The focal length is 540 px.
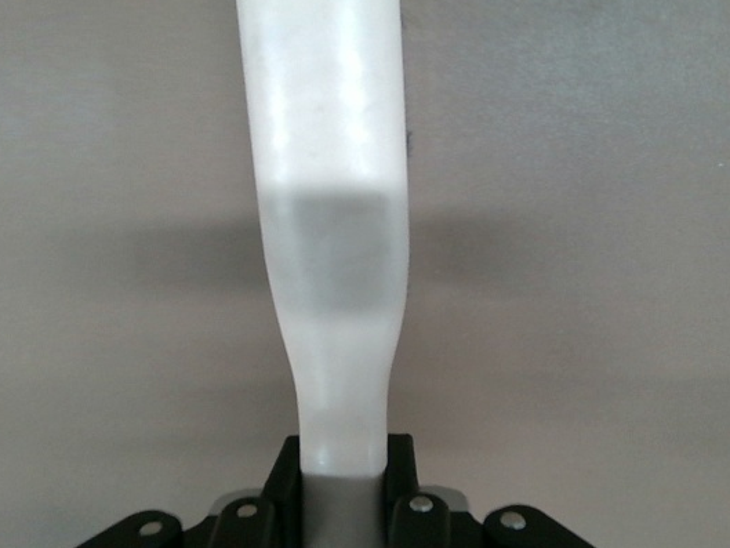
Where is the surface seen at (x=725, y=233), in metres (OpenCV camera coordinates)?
(0.139, -0.015, 0.200)

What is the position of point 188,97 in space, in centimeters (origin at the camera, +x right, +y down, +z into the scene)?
(-7.2, -7.2, 21.8)

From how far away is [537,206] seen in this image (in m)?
0.206

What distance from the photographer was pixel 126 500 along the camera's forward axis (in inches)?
10.66

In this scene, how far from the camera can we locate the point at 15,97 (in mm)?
229

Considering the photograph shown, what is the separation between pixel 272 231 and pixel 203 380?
14.0 centimetres

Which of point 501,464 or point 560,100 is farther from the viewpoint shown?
point 501,464

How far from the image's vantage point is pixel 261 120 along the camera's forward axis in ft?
0.415

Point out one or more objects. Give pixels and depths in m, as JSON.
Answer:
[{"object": "handle", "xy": [326, 213], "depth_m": 0.125}]

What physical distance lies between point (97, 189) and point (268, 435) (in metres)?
0.133

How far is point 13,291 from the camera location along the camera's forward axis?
251 mm

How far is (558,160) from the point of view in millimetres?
201

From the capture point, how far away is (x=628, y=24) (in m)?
0.187

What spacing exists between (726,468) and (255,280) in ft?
0.711

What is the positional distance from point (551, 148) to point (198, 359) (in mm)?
177

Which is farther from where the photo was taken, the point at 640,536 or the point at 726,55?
the point at 640,536

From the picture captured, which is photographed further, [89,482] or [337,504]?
[89,482]

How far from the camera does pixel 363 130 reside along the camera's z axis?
12.1cm
